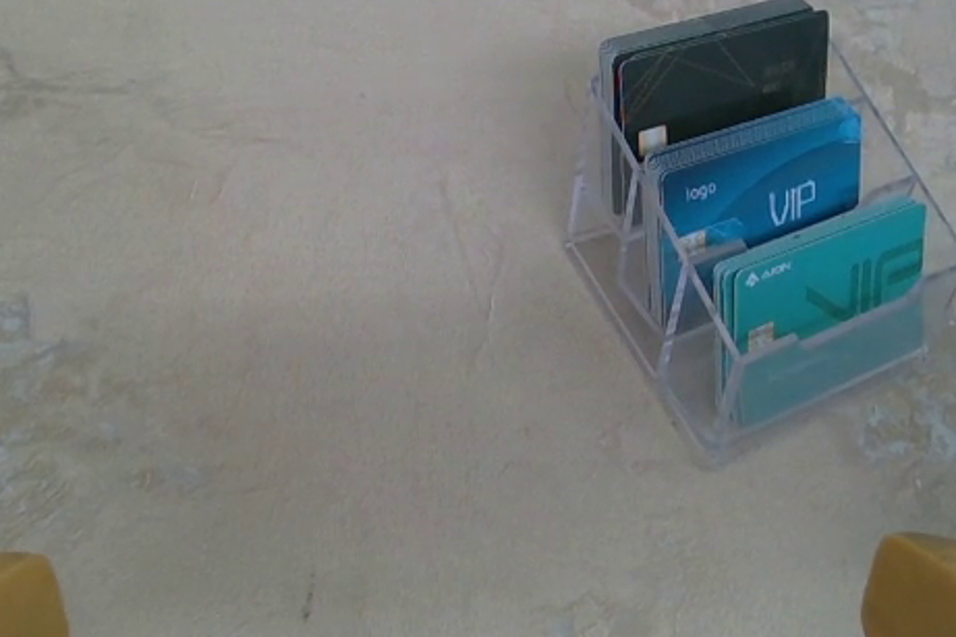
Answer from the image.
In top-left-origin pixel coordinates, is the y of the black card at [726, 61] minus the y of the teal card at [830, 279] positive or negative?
negative

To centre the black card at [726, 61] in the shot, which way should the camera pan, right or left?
right

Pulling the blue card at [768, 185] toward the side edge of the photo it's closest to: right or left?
right

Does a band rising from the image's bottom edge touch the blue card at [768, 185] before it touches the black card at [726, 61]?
yes

